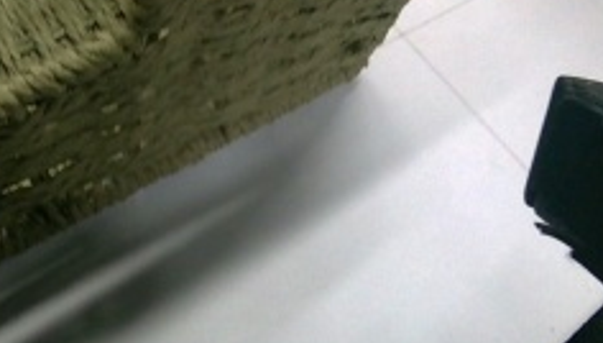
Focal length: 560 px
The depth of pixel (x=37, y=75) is 9.0 centimeters.
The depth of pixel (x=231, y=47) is 13.0 centimeters.
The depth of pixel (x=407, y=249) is 17.2 centimeters.
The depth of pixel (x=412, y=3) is 22.1 centimeters.
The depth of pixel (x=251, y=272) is 15.5 centimeters.
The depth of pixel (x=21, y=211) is 12.3 centimeters.
